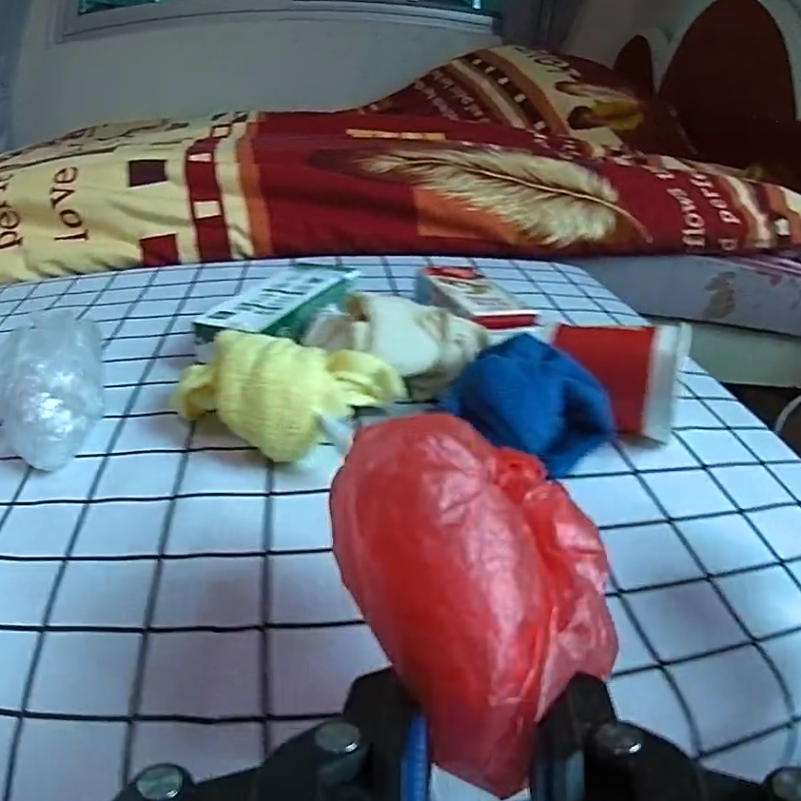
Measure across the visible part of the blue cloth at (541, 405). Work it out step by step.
Physical size ≈ 7.7 cm
Edges: (470, 361), (604, 445)
Size in the image = sqrt((604 - 470)^2 + (445 - 361)^2) = 158 px
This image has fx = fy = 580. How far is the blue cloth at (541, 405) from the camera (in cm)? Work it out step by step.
Distance from the camera = focal length * physical size / size in the image = 580 * 7.7 / 158 = 28.3 cm
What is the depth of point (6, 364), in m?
0.227
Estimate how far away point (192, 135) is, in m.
0.745
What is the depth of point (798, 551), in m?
0.259
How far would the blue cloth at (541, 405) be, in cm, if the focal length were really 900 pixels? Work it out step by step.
Distance from the camera = focal length * physical size / size in the image = 900 * 7.7 / 158 = 43.9 cm
